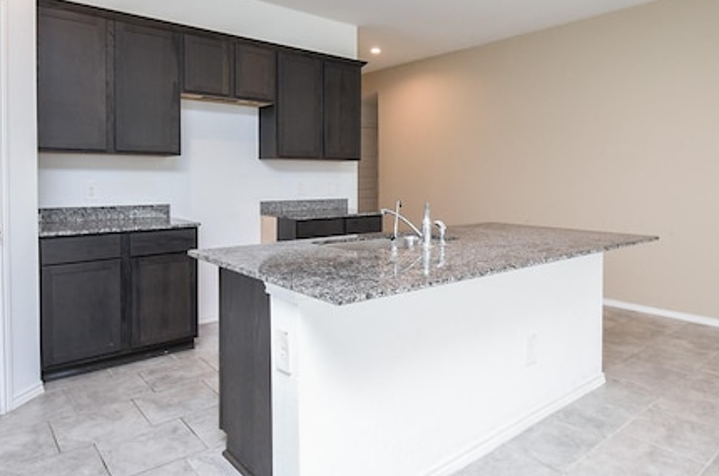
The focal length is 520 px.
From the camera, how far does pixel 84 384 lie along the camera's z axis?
3175mm

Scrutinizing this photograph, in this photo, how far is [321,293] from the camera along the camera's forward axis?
141 cm

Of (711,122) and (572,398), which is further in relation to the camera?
(711,122)

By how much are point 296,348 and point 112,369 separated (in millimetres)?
2226

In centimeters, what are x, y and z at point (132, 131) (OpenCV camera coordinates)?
(-150, -72, 358)

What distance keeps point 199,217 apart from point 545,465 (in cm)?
313

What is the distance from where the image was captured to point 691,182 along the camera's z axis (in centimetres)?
398

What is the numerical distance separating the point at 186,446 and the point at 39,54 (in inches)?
93.9

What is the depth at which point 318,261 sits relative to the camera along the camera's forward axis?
1904 mm

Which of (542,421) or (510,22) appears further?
(510,22)

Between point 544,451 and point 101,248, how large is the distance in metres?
2.70

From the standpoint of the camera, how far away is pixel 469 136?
5.86m

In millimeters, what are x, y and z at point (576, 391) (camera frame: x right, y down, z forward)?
(1180, 830, 2774)

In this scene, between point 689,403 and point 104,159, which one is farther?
point 104,159

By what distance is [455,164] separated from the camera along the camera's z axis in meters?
6.05

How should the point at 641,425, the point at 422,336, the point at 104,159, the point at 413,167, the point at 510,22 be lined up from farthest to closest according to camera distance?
the point at 413,167 → the point at 510,22 → the point at 104,159 → the point at 641,425 → the point at 422,336

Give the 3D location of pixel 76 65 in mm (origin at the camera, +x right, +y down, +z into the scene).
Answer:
(-1713, -1059, 3274)

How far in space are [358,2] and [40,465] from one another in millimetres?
3761

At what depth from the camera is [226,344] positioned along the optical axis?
2.26 metres

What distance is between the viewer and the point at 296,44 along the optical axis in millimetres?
4671

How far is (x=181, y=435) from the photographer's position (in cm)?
254

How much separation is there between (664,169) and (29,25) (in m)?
4.53

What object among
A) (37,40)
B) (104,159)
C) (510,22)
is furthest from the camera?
(510,22)
